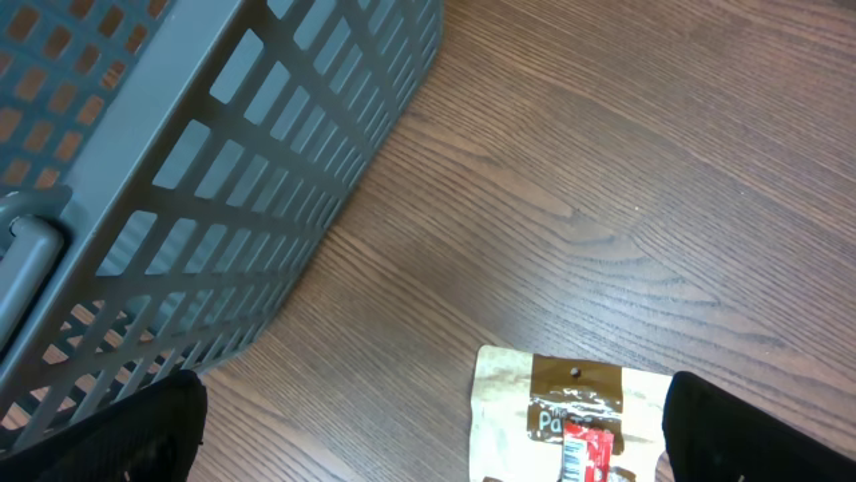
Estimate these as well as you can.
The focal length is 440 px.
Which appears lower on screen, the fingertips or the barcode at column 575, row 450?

the barcode at column 575, row 450

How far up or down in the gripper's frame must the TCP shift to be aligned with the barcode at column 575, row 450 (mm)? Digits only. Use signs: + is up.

-200

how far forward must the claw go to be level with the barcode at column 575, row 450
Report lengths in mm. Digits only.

144

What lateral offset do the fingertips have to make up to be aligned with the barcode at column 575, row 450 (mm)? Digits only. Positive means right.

106

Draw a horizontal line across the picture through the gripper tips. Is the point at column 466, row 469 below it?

yes

